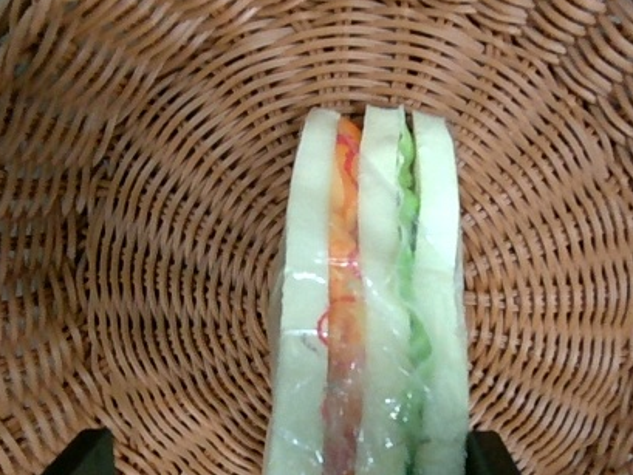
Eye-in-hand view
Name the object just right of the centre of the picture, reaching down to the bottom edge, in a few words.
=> a wrapped sandwich
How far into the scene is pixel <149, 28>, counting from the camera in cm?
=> 20.0 cm
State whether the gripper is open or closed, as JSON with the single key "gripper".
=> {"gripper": "open"}
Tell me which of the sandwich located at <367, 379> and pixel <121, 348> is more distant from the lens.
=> pixel <121, 348>
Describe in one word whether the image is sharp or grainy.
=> Grainy
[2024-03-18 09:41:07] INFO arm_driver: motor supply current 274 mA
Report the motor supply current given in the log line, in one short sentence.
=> The motor supply current is 274 mA.
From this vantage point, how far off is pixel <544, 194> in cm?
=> 21.6 cm
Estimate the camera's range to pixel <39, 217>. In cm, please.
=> 21.4 cm
